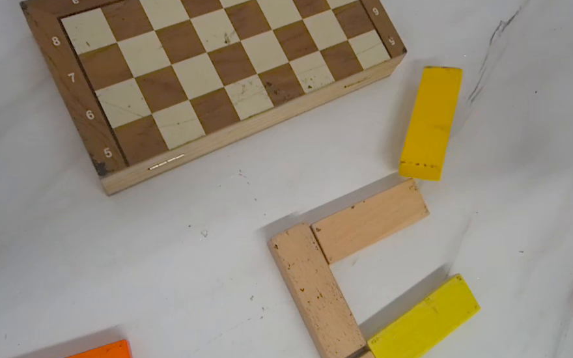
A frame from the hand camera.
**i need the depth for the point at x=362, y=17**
~35.3 centimeters

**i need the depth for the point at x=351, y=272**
~31.1 centimeters

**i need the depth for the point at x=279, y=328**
~28.6 centimeters

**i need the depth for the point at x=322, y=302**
~28.3 centimeters

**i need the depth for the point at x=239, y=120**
~30.1 centimeters

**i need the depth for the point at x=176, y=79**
~30.1 centimeters

